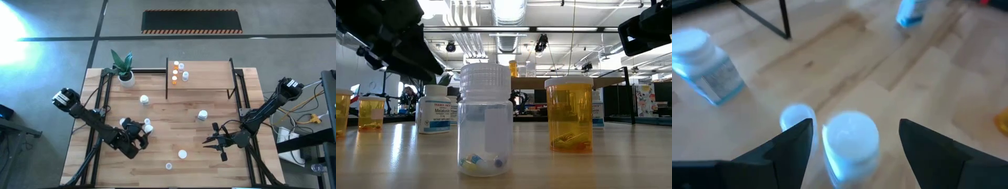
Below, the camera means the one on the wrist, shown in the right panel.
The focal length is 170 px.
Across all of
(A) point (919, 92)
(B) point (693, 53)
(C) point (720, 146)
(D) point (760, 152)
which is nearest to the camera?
(D) point (760, 152)

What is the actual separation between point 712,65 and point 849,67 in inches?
7.15

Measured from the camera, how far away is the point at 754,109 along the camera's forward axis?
0.724ft

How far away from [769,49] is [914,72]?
24.6cm

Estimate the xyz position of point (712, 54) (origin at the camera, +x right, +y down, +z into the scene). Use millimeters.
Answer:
(-142, -45, 186)

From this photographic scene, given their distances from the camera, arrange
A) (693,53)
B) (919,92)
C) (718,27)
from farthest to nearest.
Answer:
(718,27)
(919,92)
(693,53)

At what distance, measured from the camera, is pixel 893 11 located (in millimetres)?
393

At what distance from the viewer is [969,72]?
0.29 m

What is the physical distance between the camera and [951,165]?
0.06 metres

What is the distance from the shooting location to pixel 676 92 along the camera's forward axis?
8.98 inches

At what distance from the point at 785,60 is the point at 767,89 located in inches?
2.47

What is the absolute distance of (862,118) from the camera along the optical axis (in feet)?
0.44

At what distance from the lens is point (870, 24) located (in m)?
0.35

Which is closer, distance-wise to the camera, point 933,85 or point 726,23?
point 933,85

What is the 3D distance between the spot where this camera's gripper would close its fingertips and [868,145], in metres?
0.02

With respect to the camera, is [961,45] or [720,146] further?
[961,45]

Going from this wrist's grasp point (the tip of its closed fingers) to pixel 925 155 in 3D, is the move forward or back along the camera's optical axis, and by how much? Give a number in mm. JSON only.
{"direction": "back", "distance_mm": 31}

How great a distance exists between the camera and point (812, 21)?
347mm

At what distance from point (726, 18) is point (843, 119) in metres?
0.35

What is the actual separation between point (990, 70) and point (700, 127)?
1.476 ft

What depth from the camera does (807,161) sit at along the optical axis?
94 mm

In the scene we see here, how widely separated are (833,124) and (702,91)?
6.51 inches

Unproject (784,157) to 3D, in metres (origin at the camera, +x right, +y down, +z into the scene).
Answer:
(-0.022, 0.023, 0.065)

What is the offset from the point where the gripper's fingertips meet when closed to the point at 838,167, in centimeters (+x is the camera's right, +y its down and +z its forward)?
(-1.2, 3.5, 1.9)

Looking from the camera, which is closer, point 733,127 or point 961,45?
point 733,127

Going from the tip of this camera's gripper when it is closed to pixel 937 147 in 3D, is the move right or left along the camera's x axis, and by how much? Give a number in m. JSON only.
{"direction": "right", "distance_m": 0.030}

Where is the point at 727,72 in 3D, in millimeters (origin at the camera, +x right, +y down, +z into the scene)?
(-140, -29, 207)
